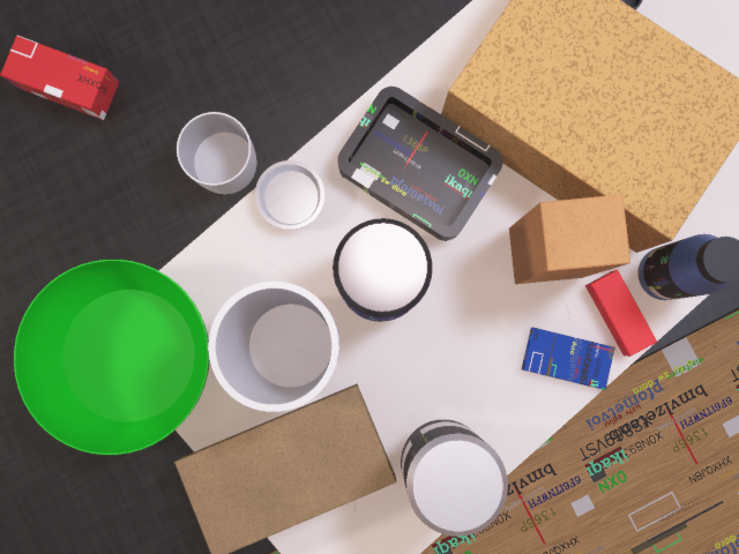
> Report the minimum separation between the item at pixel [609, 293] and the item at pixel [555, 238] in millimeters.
Roughly 6 millimetres.
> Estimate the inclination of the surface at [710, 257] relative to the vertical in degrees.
Roughly 89 degrees.
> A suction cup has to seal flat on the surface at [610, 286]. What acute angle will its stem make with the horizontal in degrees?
Roughly 90 degrees.
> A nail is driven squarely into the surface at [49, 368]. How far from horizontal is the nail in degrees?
Roughly 31 degrees.
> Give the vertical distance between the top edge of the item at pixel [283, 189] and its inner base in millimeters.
Roughly 13 millimetres.
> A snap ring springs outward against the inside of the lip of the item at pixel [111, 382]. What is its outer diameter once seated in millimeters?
Roughly 140 millimetres.
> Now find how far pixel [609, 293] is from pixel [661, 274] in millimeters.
Roughly 47 millimetres.
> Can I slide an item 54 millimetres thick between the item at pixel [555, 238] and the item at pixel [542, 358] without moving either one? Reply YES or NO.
NO.
